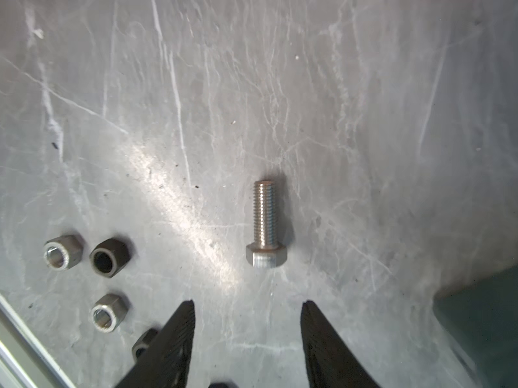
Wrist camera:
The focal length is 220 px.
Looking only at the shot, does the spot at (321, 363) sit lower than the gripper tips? Yes
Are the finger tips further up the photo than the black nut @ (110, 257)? No
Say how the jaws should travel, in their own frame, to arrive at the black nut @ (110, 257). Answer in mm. Left 105 mm, down 34 mm and forward 69 mm
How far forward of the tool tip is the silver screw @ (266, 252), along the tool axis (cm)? Roughly 4.0 cm
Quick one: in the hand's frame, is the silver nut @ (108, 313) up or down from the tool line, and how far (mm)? Down 74 mm
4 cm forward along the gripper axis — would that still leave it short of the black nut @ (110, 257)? Yes
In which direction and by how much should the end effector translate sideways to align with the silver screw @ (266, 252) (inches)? Right 0.5 in
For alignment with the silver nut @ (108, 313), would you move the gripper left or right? Left
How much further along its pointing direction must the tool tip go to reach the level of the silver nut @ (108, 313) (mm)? Roughly 53 mm
